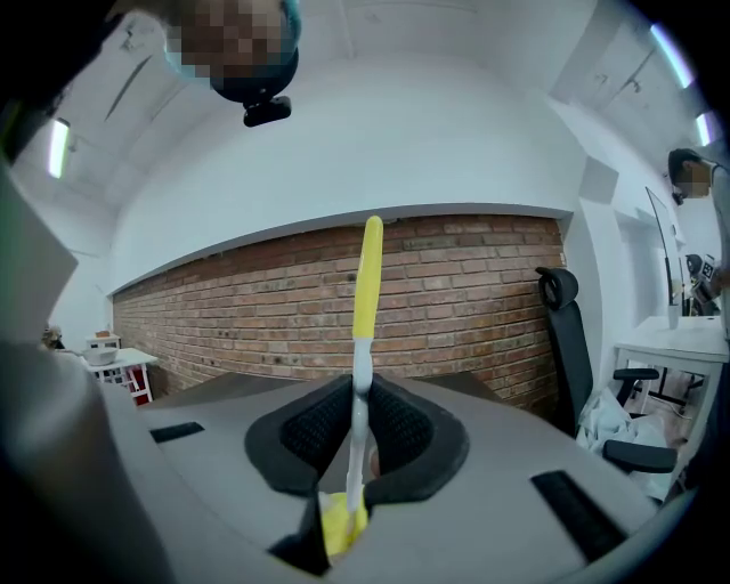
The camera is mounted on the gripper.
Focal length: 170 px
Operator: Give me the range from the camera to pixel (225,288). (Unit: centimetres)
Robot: Approximately 80.9 cm
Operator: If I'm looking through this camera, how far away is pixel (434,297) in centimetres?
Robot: Approximately 68.1 cm
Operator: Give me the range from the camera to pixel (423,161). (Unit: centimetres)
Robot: Approximately 58.9 cm
